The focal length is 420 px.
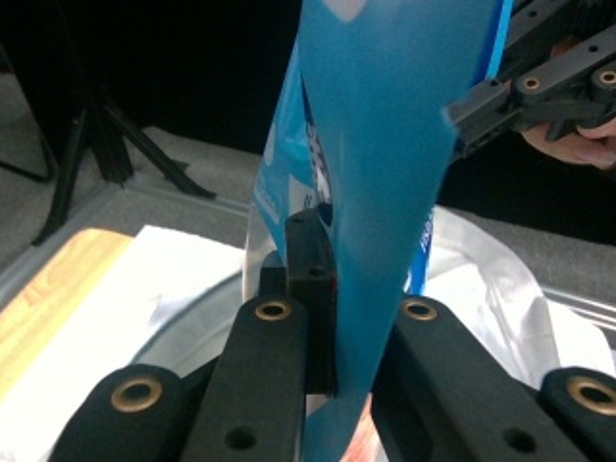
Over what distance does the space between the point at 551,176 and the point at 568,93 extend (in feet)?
3.676

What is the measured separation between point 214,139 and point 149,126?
0.883ft

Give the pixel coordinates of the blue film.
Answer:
(376,193)

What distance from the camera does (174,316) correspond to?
0.206 m

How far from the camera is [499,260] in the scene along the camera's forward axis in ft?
0.950

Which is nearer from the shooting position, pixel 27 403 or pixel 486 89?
pixel 486 89

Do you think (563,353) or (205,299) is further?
(563,353)

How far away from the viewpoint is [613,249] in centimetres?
135.5

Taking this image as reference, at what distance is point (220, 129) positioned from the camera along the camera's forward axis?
1422 mm

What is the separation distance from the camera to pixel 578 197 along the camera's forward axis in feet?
3.768

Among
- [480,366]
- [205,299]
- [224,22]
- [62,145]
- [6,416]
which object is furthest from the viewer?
[62,145]

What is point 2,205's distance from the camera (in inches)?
53.87

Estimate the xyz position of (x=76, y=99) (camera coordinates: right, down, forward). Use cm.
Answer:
(-71.7, -40.8, 124.3)

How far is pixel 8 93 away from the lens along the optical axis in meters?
1.887

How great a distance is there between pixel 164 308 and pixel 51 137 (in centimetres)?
114.6

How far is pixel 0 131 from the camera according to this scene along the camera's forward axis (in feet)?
5.449

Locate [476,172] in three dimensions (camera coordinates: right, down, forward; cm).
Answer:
(46.5, -16.3, 118.7)

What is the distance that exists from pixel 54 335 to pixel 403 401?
0.419m
